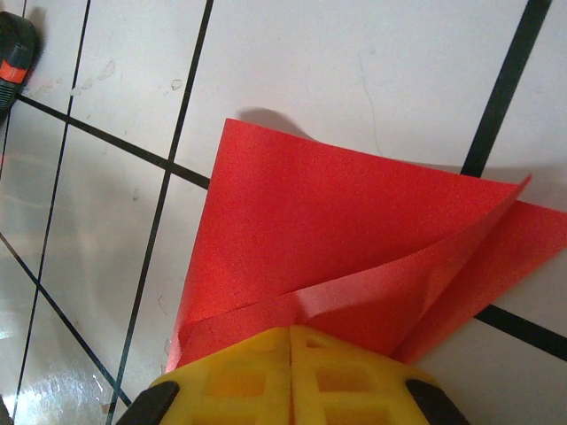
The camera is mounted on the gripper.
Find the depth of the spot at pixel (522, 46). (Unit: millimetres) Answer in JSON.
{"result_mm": 67}
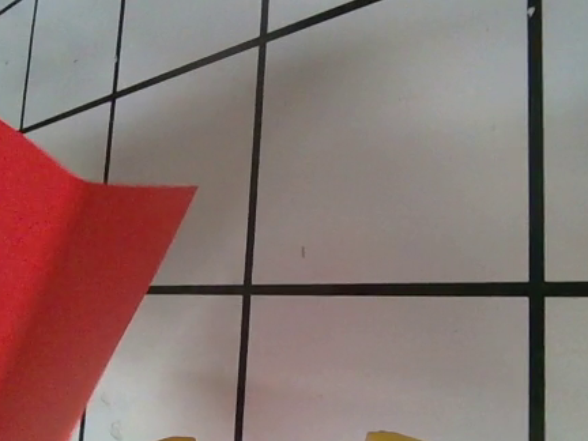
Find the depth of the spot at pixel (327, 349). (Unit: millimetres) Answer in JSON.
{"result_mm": 175}
